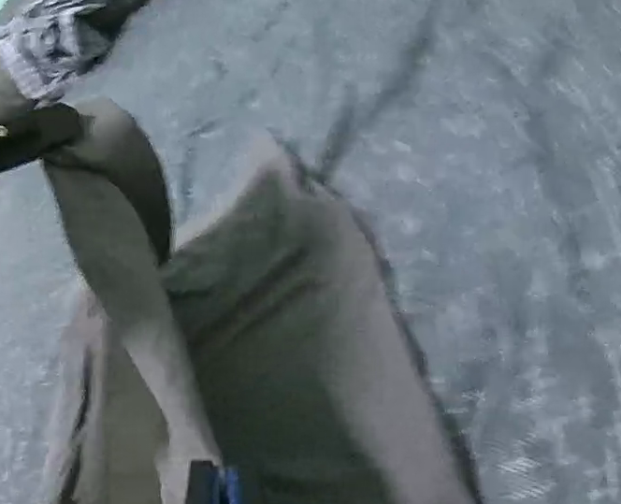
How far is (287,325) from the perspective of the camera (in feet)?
0.794

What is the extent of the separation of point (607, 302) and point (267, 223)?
0.170 metres

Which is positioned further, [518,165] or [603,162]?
[518,165]

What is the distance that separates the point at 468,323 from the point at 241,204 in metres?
0.157

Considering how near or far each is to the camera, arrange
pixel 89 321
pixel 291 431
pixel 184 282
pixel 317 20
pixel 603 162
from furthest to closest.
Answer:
pixel 317 20 > pixel 89 321 > pixel 184 282 > pixel 291 431 > pixel 603 162

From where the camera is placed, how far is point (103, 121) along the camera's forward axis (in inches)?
9.35

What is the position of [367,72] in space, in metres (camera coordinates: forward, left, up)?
(0.313, -0.034, 0.101)

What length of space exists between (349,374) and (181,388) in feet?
0.200

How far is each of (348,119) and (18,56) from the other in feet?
2.608

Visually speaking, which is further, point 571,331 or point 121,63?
point 121,63

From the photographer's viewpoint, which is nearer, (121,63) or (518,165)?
(518,165)

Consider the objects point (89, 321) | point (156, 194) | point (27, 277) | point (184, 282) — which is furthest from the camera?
point (27, 277)

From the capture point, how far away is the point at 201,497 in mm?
105

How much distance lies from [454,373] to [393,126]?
13.5 cm

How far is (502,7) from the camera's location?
0.270m

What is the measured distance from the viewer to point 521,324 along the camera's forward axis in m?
0.178

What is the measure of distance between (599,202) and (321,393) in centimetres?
12.3

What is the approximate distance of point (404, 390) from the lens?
191mm

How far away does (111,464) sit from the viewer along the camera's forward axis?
25.5cm

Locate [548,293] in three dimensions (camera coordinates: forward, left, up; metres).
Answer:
(0.177, -0.078, -0.011)

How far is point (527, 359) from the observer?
17.0 cm

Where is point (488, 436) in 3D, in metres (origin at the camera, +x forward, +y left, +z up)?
(0.163, -0.055, -0.053)

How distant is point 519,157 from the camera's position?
21.5cm
